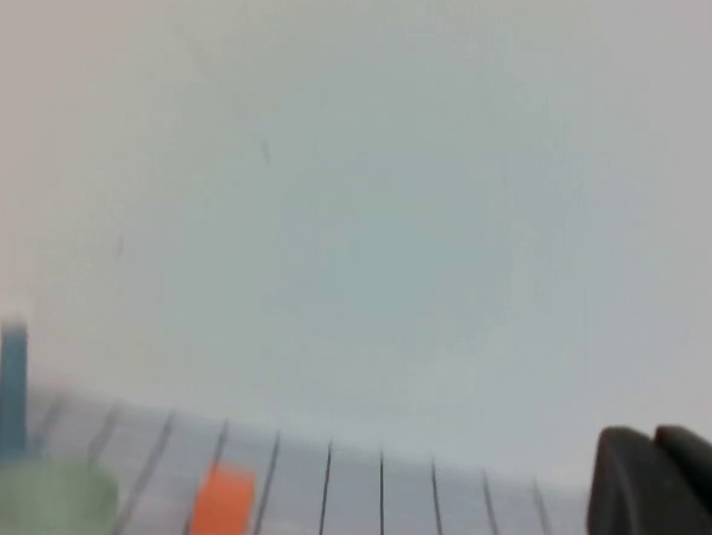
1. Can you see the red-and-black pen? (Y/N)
N
2. How far apart, point to point, are point x=507, y=156 and point x=159, y=23 in metres?
0.270
3. If I drew a straight line from point x=325, y=164 to point x=100, y=21, how long would it be in metres?
0.190
4. Give me the depth of the green cup. Report lengths in metres. Write 'NOT_FOUND' for anything that's not in the picture.
0.452
